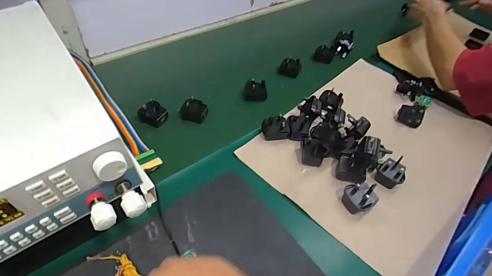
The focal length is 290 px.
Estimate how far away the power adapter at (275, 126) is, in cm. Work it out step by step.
Edges: (261, 128), (290, 128)
True size: about 5.6 cm
Apparent size = 290 - 261 = 29 px
Depth = focal length * true size / apparent size = 290 * 5.6 / 29 = 56.0 cm
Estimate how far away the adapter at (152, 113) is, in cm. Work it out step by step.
Edges: (143, 105), (162, 124)
True size: about 5.5 cm
Apparent size = sqrt((162 - 143)^2 + (124 - 105)^2) = 27 px
Depth = focal length * true size / apparent size = 290 * 5.5 / 27 = 59.1 cm
